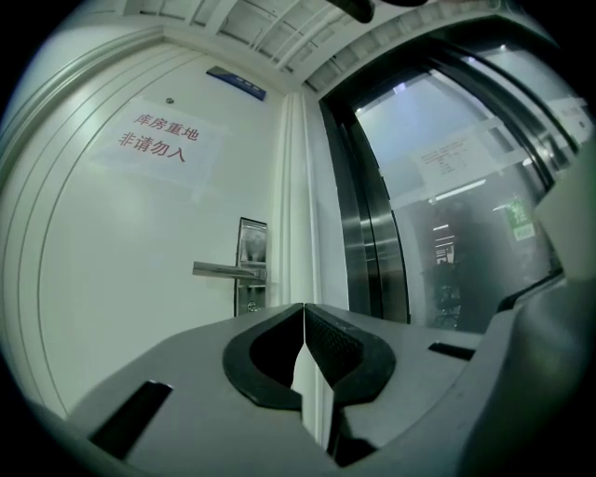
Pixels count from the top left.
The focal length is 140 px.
So how far away from us is the plate near 251,252 in this picture?
approx. 0.300 m

So how far away from us is the handle near 224,272 in this picture?
approx. 0.202 m

So how far away from us is pixel 402,229 in this picture?
approx. 0.485 m

So how far away from us is pixel 330,169 in this picture?
approx. 0.616 m

So how far away from us is pixel 282,234 in this picture?
approx. 0.338 m

